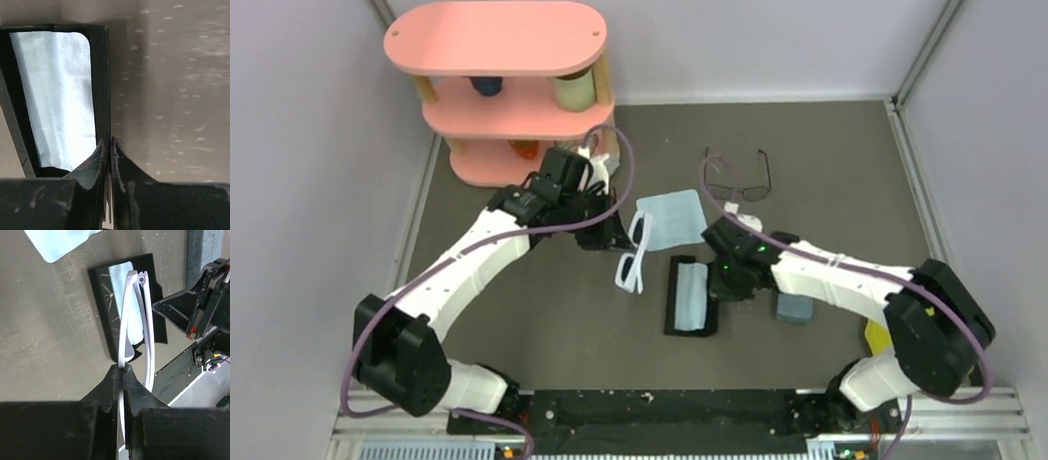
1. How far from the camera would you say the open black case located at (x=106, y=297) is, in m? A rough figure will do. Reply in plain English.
Estimated at 0.30 meters.
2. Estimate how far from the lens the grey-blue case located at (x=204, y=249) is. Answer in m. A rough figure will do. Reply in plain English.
Roughly 0.34 meters.
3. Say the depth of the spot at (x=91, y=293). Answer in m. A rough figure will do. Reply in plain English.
0.28 meters.
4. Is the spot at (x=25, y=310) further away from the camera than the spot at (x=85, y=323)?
no
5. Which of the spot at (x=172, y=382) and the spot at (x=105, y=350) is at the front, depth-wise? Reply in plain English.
Pretty sure it's the spot at (x=105, y=350).
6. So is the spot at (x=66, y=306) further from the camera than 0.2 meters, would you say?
yes
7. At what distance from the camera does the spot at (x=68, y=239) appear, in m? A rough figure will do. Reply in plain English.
Estimated at 0.24 meters.
